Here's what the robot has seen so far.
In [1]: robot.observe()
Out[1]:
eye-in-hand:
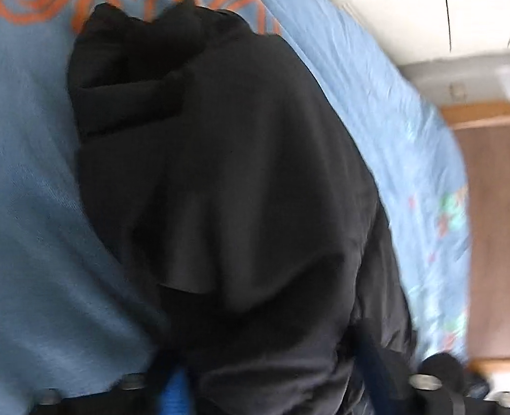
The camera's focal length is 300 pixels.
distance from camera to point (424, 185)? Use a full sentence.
The camera sees point (424, 185) at a depth of 27.4 inches.
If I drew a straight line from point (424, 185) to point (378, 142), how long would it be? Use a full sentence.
Taking depth into account, point (424, 185) and point (378, 142) are 18.0 inches apart.
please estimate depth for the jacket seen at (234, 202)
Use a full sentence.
The distance from the camera to the jacket seen at (234, 202) is 3.2 inches.
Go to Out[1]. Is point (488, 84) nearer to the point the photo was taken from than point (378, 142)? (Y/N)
N
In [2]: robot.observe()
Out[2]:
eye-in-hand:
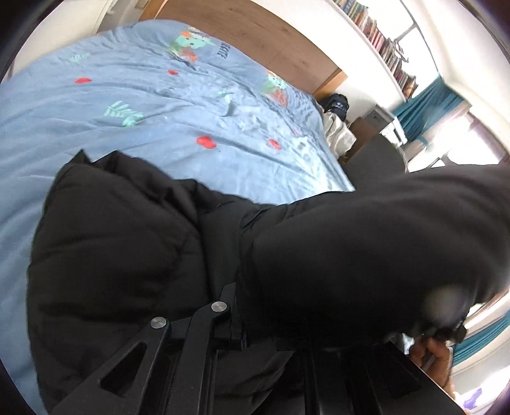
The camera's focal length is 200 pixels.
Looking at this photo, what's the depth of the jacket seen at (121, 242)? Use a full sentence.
The camera's distance to the jacket seen at (121, 242) comes out to 3.5 inches.
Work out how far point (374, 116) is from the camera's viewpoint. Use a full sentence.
Point (374, 116) sits 57.9 inches from the camera.
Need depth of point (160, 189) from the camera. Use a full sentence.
Measured from the camera, point (160, 189) is 5.1 inches away.
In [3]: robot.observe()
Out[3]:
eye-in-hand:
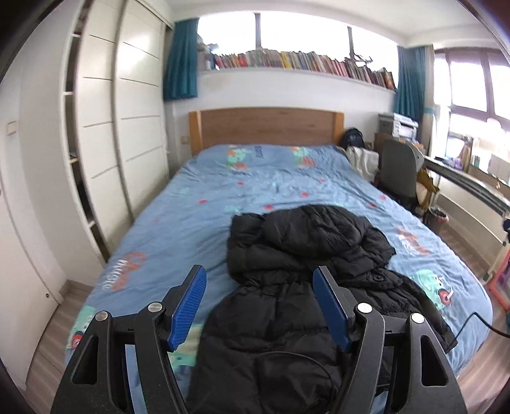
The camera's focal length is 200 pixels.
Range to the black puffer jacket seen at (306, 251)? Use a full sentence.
The depth of the black puffer jacket seen at (306, 251) is 19.4 inches.
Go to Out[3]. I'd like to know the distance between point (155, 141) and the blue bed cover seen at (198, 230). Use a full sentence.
Between point (155, 141) and the blue bed cover seen at (198, 230), the distance is 49.0 inches.
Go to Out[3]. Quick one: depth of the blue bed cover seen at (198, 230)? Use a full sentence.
The distance from the camera to the blue bed cover seen at (198, 230) is 29.8 inches.
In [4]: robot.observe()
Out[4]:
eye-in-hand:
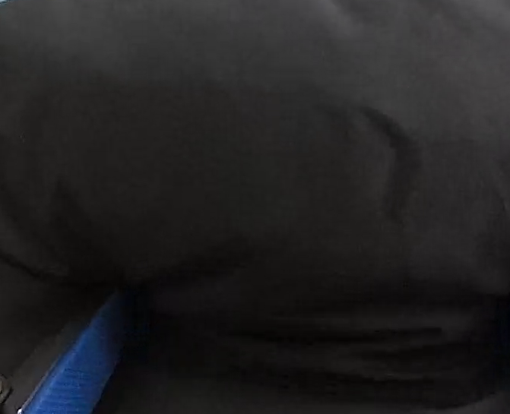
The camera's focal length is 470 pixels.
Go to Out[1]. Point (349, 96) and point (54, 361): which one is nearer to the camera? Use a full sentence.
Comparing point (349, 96) with point (54, 361), the nearer to the camera is point (54, 361).
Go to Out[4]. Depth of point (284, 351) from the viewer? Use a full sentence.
From where the picture was taken, point (284, 351) is about 4.2 inches away.
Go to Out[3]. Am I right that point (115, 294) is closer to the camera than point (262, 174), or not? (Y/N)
Y
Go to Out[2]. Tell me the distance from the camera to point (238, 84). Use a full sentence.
The camera depth at point (238, 84) is 29.4 inches.
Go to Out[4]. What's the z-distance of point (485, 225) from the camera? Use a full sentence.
In camera coordinates, point (485, 225) has a depth of 3.4 inches.
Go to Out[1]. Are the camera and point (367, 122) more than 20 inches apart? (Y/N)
N
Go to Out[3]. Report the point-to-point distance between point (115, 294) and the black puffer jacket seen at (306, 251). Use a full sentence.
The distance separating point (115, 294) and the black puffer jacket seen at (306, 251) is roughly 23.2 inches.
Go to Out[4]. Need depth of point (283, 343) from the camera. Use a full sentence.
In camera coordinates, point (283, 343) has a depth of 4.2 inches.
